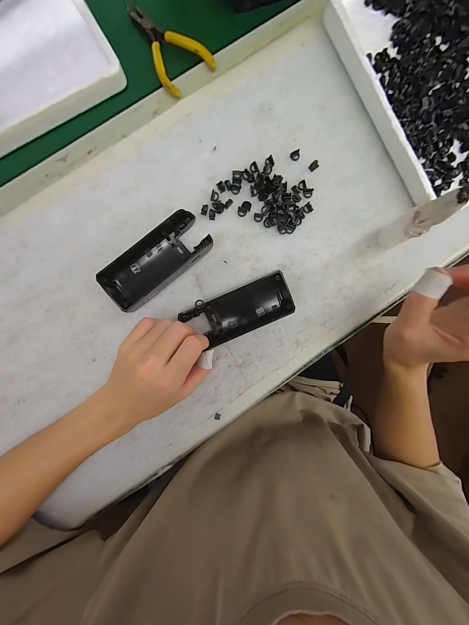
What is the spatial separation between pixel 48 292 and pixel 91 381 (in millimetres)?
101

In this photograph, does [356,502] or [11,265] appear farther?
[11,265]

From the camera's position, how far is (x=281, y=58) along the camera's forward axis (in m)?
0.239

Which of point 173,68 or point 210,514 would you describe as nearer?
point 210,514

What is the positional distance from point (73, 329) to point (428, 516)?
1.237 feet

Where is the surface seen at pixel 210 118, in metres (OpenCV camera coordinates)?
(-0.025, -0.204, 0.237)

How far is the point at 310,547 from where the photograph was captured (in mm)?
165

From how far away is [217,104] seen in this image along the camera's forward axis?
237 mm

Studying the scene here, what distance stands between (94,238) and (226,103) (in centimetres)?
19.7

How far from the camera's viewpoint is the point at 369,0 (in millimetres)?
229

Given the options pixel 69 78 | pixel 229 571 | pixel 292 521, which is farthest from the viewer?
pixel 69 78

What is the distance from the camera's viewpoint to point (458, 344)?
0.555 feet

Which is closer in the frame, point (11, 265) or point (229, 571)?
point (229, 571)

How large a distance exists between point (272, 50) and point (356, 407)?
56.0 cm

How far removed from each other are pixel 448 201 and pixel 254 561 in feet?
0.994

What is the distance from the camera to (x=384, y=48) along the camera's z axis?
0.228 m

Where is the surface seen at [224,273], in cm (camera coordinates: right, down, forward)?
(-1.1, -4.2, 24.2)

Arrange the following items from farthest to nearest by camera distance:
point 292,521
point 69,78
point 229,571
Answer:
point 69,78, point 292,521, point 229,571

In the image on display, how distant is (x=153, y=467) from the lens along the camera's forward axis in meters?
0.242

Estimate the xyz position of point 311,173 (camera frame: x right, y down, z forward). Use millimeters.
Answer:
(83, -150, 243)

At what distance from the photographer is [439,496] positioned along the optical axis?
22.5 cm

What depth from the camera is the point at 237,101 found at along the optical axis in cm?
23.8

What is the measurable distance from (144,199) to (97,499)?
0.318 meters
